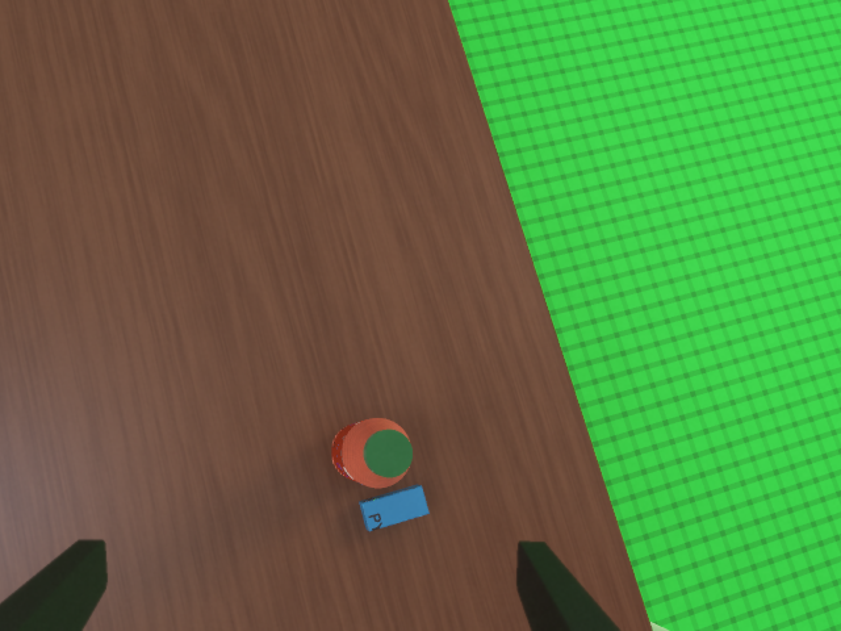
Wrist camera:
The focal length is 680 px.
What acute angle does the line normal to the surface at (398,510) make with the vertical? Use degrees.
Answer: 0
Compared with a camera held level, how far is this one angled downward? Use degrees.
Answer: 74
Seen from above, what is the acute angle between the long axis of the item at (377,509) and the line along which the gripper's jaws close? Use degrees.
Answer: 15
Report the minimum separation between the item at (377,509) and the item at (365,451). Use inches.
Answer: 0.6
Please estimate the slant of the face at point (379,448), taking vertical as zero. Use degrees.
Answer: 90
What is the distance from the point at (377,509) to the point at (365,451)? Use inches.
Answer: 5.6
